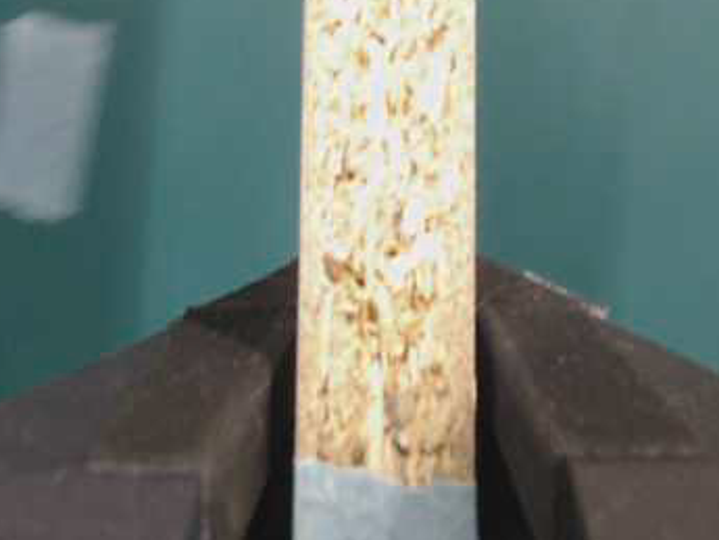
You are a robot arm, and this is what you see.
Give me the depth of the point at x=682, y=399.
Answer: Around 3.7 in.
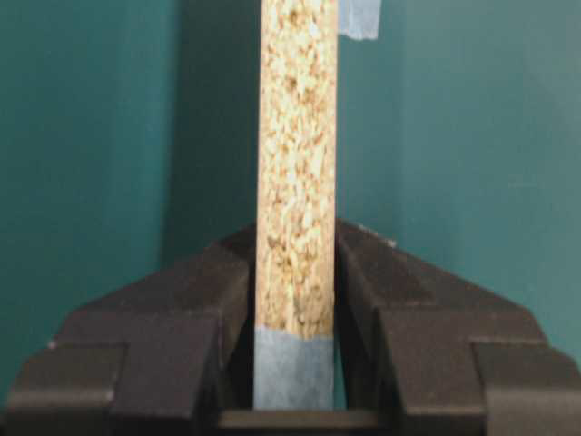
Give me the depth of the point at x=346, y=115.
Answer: Around 6.5 in.
